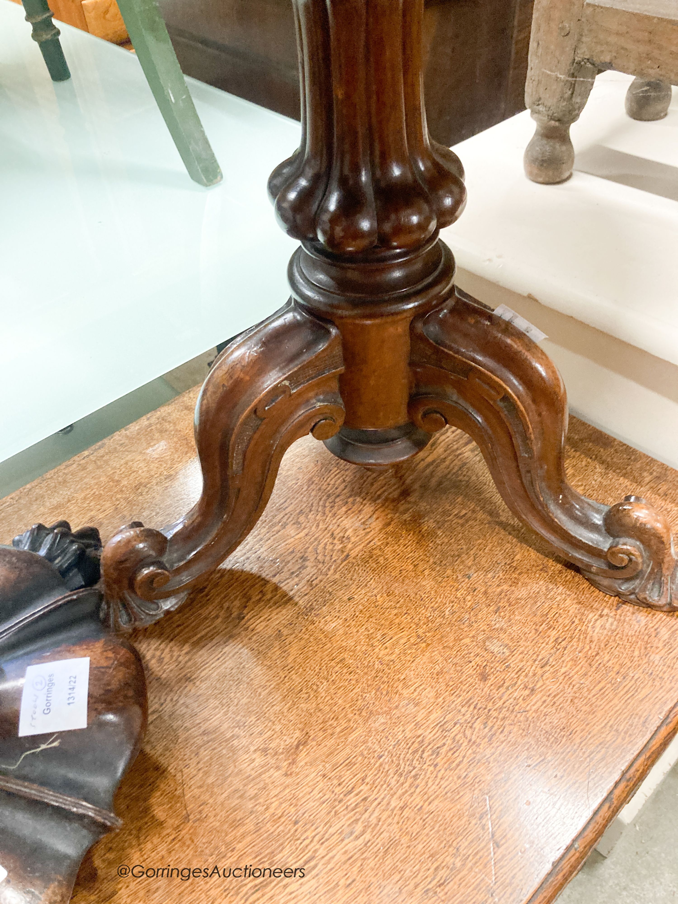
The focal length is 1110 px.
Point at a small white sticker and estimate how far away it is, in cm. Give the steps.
Pixel: (54, 697)
Edge pixels: (24, 737), (84, 656)
Size in the image = √((84 - 24)² + (737 - 656)²) = 101 px
Real size ≈ 7.9 cm
Distance from the camera = focal length × real size / size in the image = 1110 × 7.9 / 101 = 86.8 cm
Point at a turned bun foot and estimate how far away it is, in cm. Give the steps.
Pixel: (550, 153)
Edge pixels: (547, 184), (552, 120)
Size in the image = √((552 - 547)² + (184 - 120)²) = 64 px
Real size ≈ 7.5 cm
Distance from the camera = focal length × real size / size in the image = 1110 × 7.5 / 64 = 130.1 cm
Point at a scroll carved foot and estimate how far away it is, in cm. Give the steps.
Pixel: (231, 461)
Edge pixels: (123, 629), (321, 323)
Size in the image = √((321 - 123)² + (629 - 323)²) = 364 px
Real size ≈ 31.4 cm
Distance from the camera = focal length × real size / size in the image = 1110 × 31.4 / 364 = 95.8 cm
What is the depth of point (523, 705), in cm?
95.1
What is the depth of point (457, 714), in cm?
94.8
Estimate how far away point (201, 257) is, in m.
1.412
